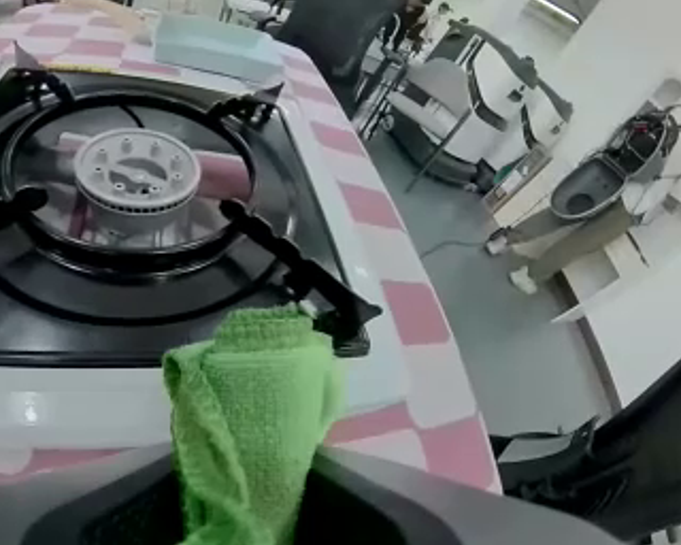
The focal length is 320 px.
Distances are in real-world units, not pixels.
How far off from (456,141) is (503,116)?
405 millimetres

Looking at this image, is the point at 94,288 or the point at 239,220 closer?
the point at 94,288

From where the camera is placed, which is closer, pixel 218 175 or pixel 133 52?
pixel 218 175

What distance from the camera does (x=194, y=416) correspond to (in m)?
0.07

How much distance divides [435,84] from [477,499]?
2405 millimetres

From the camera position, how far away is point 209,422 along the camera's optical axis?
0.07 metres

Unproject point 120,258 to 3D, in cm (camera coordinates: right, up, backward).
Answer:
(-8.2, 0.6, -10.1)

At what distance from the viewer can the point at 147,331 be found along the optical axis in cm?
9.7

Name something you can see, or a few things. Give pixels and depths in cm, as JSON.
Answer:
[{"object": "silver-capped burner", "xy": [139, 173], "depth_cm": 14.4}, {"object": "cloth", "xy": [243, 441], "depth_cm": 7.3}]

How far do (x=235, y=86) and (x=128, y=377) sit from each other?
0.44 m

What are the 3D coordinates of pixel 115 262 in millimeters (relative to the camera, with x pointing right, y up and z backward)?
(-84, 5, -101)

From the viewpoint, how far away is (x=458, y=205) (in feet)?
8.04

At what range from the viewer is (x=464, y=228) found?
227.2 cm

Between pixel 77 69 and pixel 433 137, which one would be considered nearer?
pixel 77 69

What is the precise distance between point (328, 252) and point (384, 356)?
2.39 inches

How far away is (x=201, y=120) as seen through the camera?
0.18 metres

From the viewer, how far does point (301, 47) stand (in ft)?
4.72

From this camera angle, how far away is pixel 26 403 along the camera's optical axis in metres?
0.06
